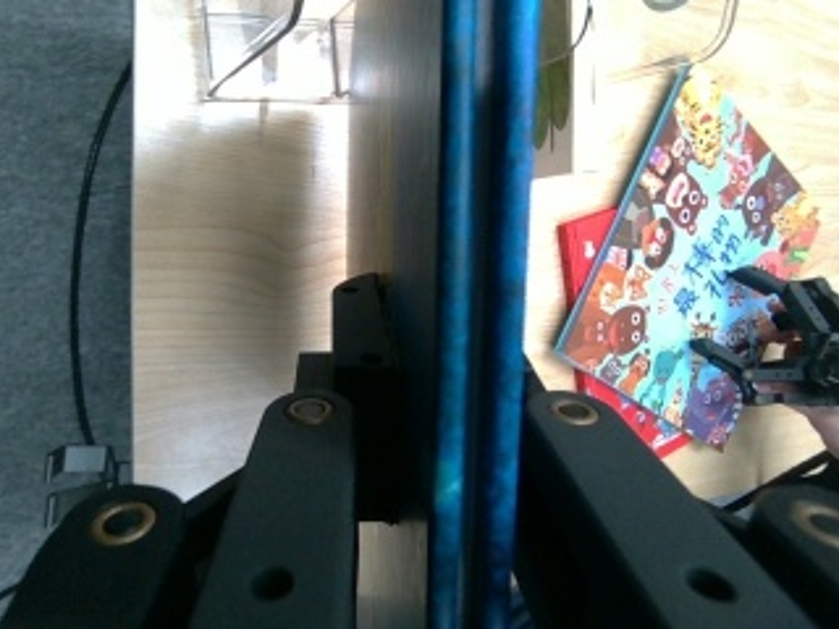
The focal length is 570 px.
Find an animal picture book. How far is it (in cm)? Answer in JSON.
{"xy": [717, 210], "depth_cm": 49.9}
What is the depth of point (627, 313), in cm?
46.8
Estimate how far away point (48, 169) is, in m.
0.859
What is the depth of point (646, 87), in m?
0.467
